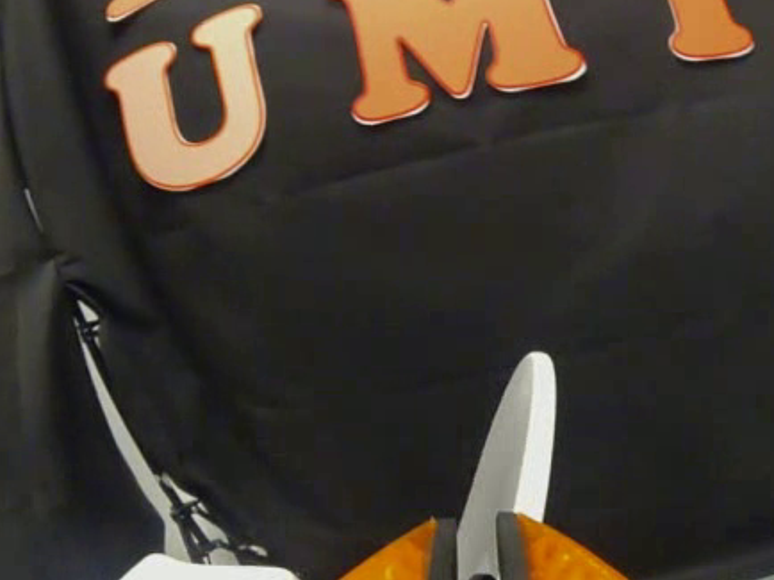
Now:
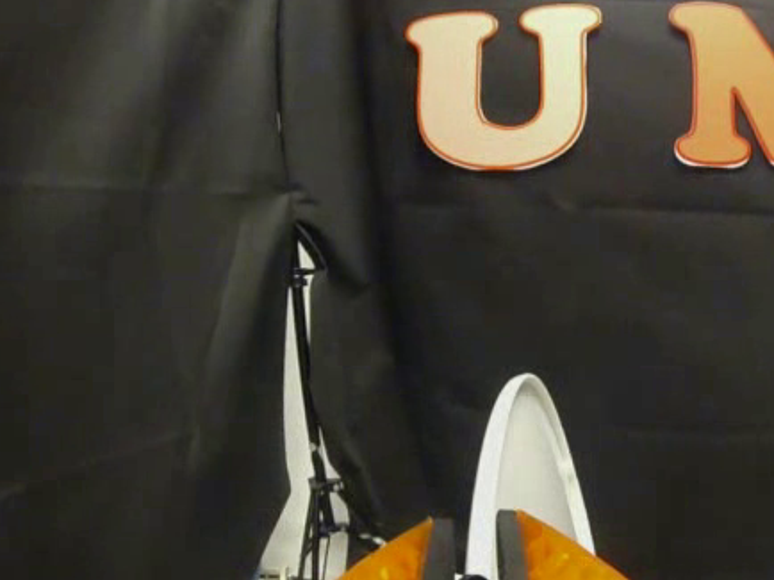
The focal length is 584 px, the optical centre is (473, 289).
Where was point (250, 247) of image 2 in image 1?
[30, 318]
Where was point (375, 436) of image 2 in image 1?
[215, 454]
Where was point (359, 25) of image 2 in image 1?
[76, 84]
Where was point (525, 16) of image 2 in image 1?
[196, 33]
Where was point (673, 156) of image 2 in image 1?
[354, 120]
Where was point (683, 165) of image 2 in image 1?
[366, 125]
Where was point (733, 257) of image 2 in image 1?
[447, 203]
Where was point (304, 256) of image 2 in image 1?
[85, 310]
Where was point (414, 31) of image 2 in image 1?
[111, 77]
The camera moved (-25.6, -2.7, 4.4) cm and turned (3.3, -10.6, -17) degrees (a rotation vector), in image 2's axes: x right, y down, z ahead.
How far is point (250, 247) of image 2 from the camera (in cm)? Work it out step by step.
In image 1: (30, 318)
Lens distortion: too large to triangulate
Depth: about 96.8 cm
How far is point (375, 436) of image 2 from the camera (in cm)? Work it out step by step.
In image 1: (215, 454)
Lens distortion: too large to triangulate
Depth: about 117.1 cm
